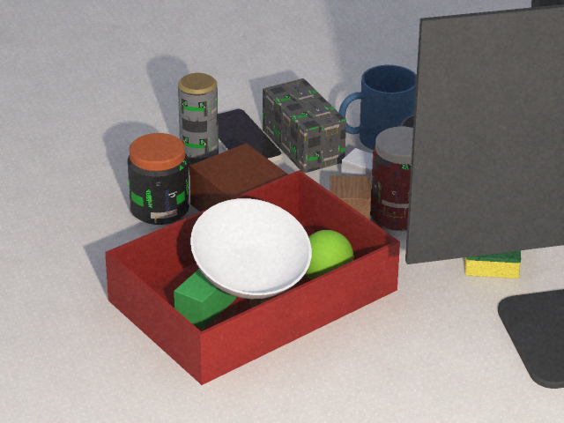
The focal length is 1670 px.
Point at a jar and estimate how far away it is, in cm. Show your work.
Location: (158, 178)
Edge pixels: (129, 179), (188, 177)
Size in the image = √((188 - 129)² + (179 - 177)²) = 59 px
True size ≈ 7.7 cm
Distance from the camera = focal length · true size / size in the image = 1670 · 7.7 / 59 = 217.9 cm
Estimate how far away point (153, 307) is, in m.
1.972
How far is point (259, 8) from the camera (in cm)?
270.3
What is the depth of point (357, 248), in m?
2.125
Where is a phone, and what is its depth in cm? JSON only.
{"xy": [244, 132], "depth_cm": 237.8}
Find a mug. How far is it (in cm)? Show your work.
Location: (382, 101)
Edge pixels: (358, 133), (407, 69)
Size in the image = √((407 - 358)² + (133 - 69)²) = 81 px
True size ≈ 11.4 cm
Distance from the camera = focal length · true size / size in the image = 1670 · 11.4 / 81 = 235.0 cm
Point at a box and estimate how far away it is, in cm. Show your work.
Location: (200, 300)
Edge pixels: (184, 281), (218, 315)
Size in the image = √((218 - 184)² + (315 - 281)²) = 48 px
True size ≈ 6.0 cm
Distance from the camera = focal length · true size / size in the image = 1670 · 6.0 / 48 = 208.8 cm
